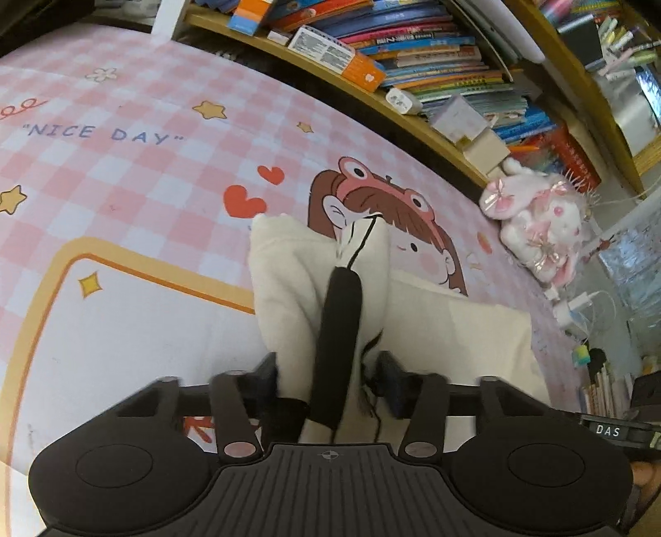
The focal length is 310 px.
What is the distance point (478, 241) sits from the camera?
1.362 ft

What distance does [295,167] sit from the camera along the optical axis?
269 mm

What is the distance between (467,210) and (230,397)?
467 millimetres

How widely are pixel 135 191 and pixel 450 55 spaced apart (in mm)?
485

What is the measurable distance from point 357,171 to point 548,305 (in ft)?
1.490

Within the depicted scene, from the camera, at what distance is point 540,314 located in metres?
0.437

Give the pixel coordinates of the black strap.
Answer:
(338, 330)

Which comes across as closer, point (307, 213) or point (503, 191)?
point (307, 213)

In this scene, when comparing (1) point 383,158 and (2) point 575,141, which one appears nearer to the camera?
(1) point 383,158

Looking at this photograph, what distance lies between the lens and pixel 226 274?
181 mm

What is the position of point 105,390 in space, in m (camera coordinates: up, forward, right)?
(-0.052, 0.112, -0.109)

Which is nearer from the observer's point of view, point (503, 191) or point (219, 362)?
point (219, 362)

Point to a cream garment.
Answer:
(433, 330)

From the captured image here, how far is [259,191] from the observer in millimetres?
230

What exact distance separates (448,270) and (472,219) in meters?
0.177

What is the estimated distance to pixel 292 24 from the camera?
0.336 meters

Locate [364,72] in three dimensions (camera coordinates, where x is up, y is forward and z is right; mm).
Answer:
(303, 370, 47)

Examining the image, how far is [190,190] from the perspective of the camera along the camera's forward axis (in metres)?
0.196

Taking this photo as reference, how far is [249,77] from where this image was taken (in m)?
0.321

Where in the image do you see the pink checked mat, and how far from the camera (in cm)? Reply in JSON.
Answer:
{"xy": [123, 186], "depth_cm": 16.8}
